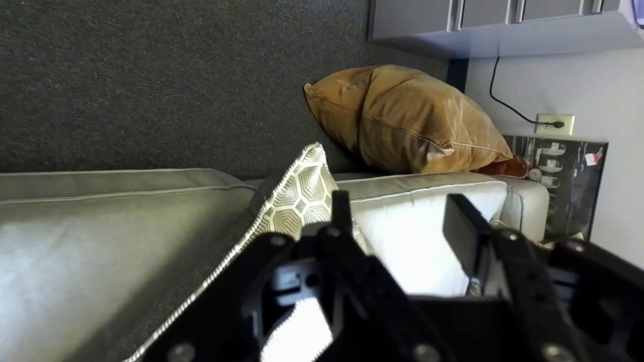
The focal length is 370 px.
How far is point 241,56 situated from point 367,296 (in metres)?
1.02

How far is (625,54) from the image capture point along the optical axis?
3.883 ft

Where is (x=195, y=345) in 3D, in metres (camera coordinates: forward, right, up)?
(0.078, -0.027, -0.035)

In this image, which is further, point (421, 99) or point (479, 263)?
point (421, 99)

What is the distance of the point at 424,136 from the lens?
100.7cm

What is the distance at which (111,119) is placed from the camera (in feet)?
2.69

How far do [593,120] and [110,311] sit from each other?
149.5cm

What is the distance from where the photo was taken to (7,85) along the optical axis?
0.69 m

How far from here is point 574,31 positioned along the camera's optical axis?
1.01 meters

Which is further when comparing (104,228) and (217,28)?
(217,28)

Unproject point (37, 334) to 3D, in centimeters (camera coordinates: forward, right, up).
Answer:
(37.3, -28.9, -15.4)

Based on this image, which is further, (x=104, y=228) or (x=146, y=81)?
(x=146, y=81)

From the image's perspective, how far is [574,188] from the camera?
132.3cm

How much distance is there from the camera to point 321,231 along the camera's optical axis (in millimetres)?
126

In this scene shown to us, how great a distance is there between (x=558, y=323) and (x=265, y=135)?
3.496 ft

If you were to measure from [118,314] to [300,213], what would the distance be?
0.786 feet

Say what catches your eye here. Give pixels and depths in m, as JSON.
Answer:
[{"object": "tan pillow", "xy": [302, 198], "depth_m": 0.416}, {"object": "brown cushion", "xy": [412, 118], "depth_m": 1.029}]

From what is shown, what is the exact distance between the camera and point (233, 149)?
1.04m
